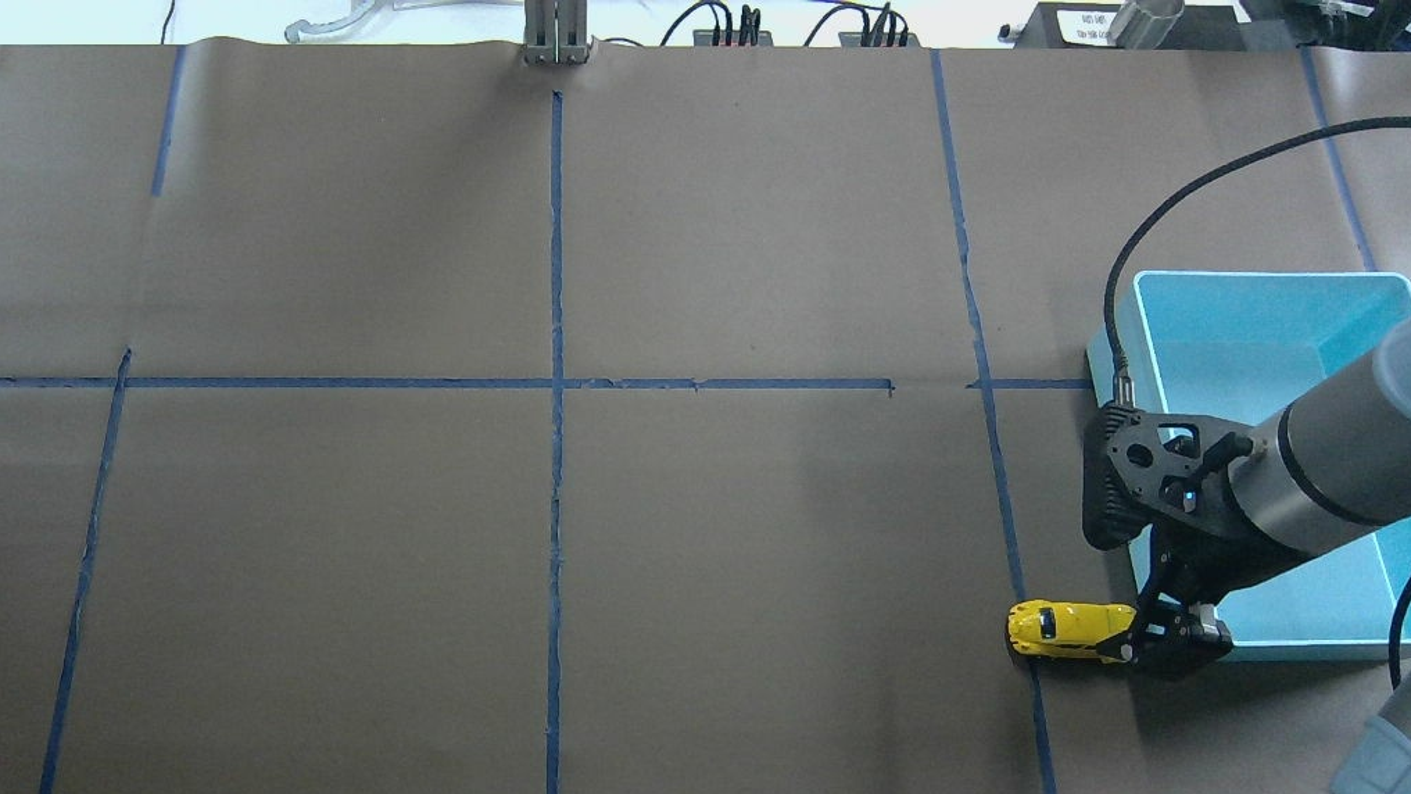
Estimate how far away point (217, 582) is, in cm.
82.9
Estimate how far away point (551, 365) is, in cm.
90.3
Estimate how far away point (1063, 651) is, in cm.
79.6
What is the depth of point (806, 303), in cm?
93.1
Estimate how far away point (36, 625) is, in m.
0.81
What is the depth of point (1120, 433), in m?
0.54
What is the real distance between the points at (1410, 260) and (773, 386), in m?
0.64
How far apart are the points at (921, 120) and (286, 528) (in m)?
0.76
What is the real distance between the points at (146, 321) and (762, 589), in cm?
62.4
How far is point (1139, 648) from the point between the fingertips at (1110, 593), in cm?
7.2
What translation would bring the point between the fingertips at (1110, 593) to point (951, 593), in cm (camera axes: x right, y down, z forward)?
-6.1, 1.3, 13.8
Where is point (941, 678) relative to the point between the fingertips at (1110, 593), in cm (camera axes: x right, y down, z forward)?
-8.0, 8.0, 11.0
